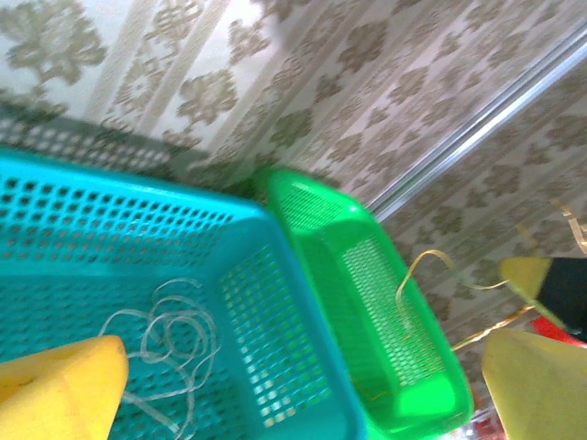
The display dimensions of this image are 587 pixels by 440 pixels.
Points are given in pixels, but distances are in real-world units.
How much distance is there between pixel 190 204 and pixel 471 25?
447 mm

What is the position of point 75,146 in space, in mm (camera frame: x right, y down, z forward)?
(-215, -72, 344)

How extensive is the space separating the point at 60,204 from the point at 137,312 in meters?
0.118

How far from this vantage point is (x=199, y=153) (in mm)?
438

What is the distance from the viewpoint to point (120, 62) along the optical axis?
300 millimetres

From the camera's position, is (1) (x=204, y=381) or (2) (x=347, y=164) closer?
(1) (x=204, y=381)

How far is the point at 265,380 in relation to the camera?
1.166 feet

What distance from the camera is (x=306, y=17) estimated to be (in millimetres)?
352

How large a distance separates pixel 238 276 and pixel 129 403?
0.162 meters

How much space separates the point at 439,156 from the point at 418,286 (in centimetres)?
29.5

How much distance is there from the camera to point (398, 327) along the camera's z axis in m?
0.563

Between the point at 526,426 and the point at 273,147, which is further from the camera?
the point at 273,147

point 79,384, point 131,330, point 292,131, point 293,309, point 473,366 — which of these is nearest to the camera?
point 79,384

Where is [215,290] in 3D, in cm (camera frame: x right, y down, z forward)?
(-9.4, 8.1, 41.4)

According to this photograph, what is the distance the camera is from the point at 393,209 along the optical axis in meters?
0.856

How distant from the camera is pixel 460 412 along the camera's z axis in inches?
17.37

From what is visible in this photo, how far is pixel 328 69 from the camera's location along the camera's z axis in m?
0.425
